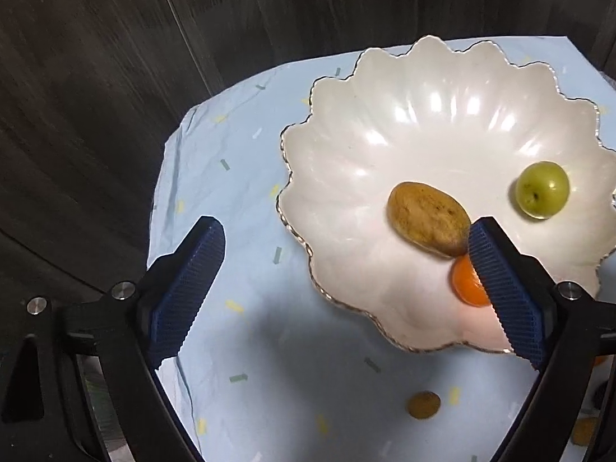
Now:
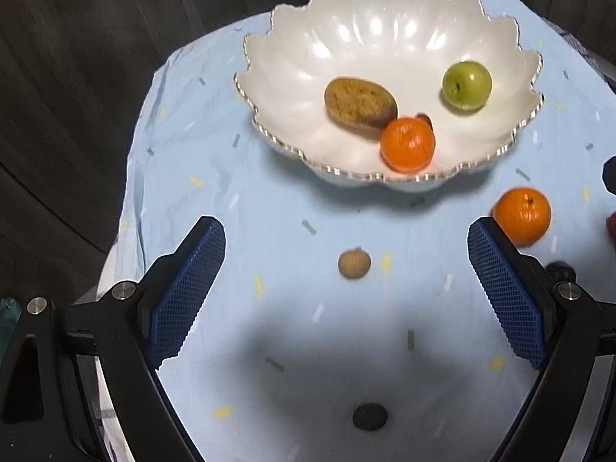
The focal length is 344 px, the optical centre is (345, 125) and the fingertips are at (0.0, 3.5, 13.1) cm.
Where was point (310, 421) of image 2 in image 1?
out of view
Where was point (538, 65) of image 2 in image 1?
out of view
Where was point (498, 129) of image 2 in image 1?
[580, 251]
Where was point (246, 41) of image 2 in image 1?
[284, 138]
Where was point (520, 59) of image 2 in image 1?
[600, 157]
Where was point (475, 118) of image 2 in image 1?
[550, 225]
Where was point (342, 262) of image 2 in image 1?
[411, 407]
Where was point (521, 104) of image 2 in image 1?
[602, 220]
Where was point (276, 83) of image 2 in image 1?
[323, 187]
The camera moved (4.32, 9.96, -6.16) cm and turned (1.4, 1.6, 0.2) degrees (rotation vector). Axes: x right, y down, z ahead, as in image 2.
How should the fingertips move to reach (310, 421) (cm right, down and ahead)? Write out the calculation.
Match in image 1: out of view, so can't triangulate
Estimated depth ≈ 16.1 cm
Right of the camera ≈ -2.2 cm
Down from the camera ≈ 19.2 cm
From the fingertips = (right, down, depth) - fingertips = (-2.2, 19.2, 16.1) - (0.0, 3.5, 13.1) = (-2.2, 15.7, 3.0) cm
Between the fingers? no
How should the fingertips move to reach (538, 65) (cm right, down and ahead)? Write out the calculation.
Match in image 1: out of view, so can't triangulate
Estimated depth ≈ 27.5 cm
Right of the camera ≈ 17.6 cm
Down from the camera ≈ -5.5 cm
From the fingertips = (right, down, depth) - fingertips = (17.6, -5.5, 27.5) - (0.0, 3.5, 13.1) = (17.6, -9.0, 14.4) cm
Between the fingers? no
